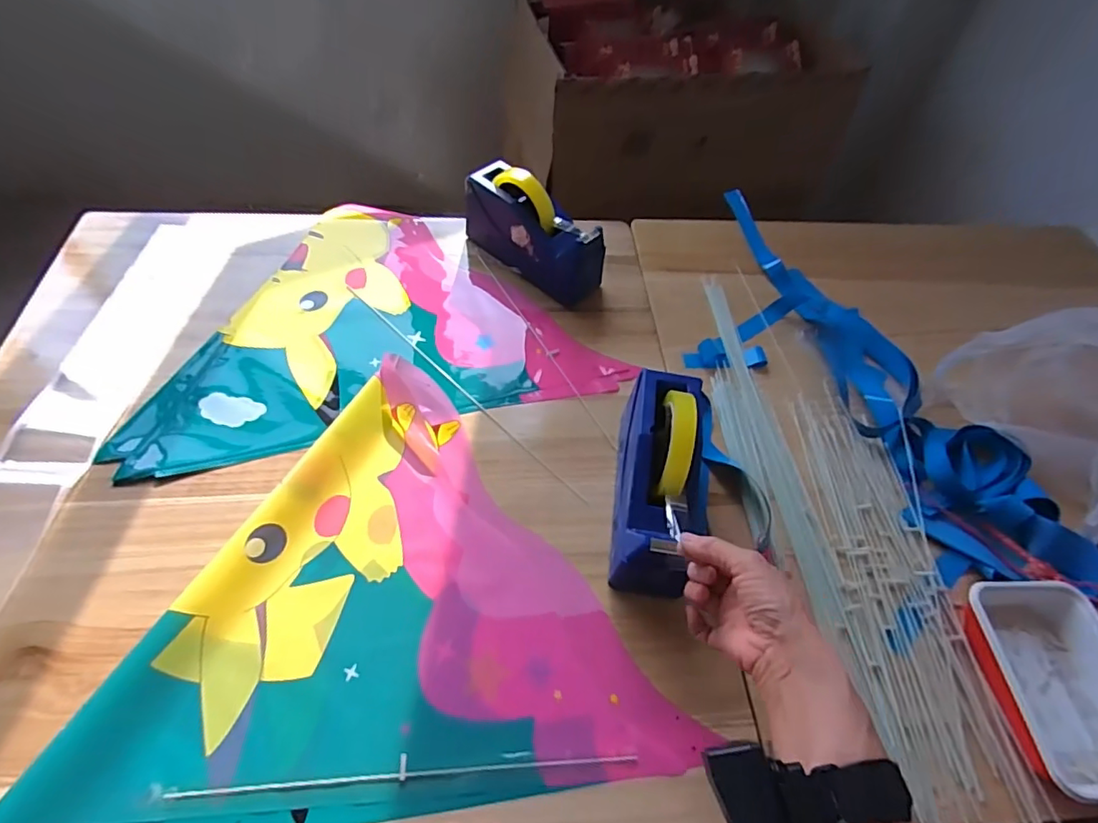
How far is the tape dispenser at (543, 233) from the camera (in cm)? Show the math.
Edges: (466, 178), (601, 284)
True span ~ 22.8 cm
Span in pixels = sqrt((601 - 466)**2 + (284 - 178)**2) = 172 px
Focal length ~ 560 px
Depth = focal length * true span / span in pixels = 560 * 22.8 / 172 = 74.2 cm
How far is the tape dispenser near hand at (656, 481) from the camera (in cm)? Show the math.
Edges: (670, 373), (654, 595)
True span ~ 21.5 cm
Span in pixels = sqrt((670 - 654)**2 + (595 - 373)**2) = 223 px
Depth = focal length * true span / span in pixels = 560 * 21.5 / 223 = 54.0 cm
